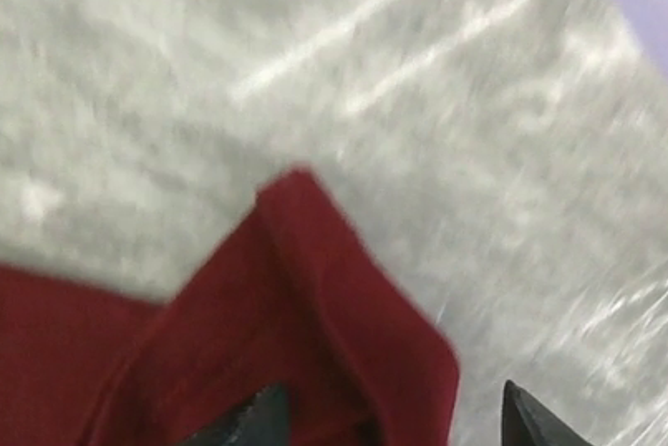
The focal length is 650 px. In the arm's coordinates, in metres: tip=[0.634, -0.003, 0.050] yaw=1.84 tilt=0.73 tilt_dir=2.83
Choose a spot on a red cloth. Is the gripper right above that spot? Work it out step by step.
Red cloth: at (24, 385)
Going straight down, the gripper lands at: (366, 378)
Error right in the image ≈ -0.074 m
Error up in the image ≈ 0.008 m
Image right, in the arm's axes = (cos(yaw), sin(yaw)) = (cos(1.84), sin(1.84)) = (-0.266, 0.964)
Image up, in the arm's axes = (-sin(yaw), cos(yaw)) = (-0.964, -0.266)
Move = error right · image right + error up · image up = -0.074 · (-0.266, 0.964) + 0.008 · (-0.964, -0.266) = (0.012, -0.073) m
Goal = tip + move = (0.634, -0.003) + (0.012, -0.073) = (0.646, -0.076) m
Distance to move = √(0.012² + (-0.073)²) = 0.074 m
Lined up (within 0.02 m)? 0.074 ≥ 0.02, so no
